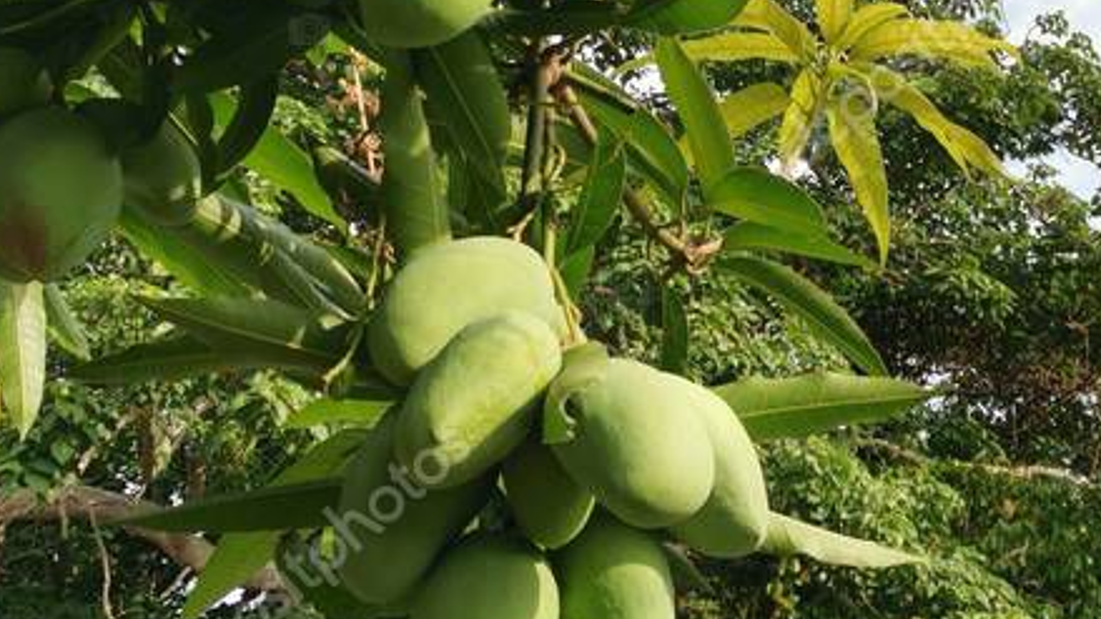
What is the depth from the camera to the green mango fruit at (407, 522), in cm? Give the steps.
Edges: (473, 482), (372, 617)
True size across the view: about 5.1 cm
Apparent size = sqrt((473 - 372)^2 + (617 - 482)^2) = 169 px
Focal length: about 1840 px
Depth = focal length * true size / apparent size = 1840 * 5.1 / 169 = 55.5 cm
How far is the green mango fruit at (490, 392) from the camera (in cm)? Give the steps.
Edges: (404, 479), (554, 329)
True size across the view: about 6.1 cm
Apparent size = sqrt((554 - 404)^2 + (479 - 329)^2) = 212 px
Depth = focal length * true size / apparent size = 1840 * 6.1 / 212 = 52.9 cm
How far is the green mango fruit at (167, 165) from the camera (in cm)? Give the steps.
Edges: (169, 120), (169, 222)
True size across the view: about 3.8 cm
Apparent size = 222 - 120 = 102 px
Depth = focal length * true size / apparent size = 1840 * 3.8 / 102 = 68.5 cm
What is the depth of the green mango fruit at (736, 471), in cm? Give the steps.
Edges: (722, 397), (713, 560)
True size across the view: about 5.1 cm
Apparent size = sqrt((722 - 713)^2 + (560 - 397)^2) = 163 px
Depth = focal length * true size / apparent size = 1840 * 5.1 / 163 = 57.6 cm
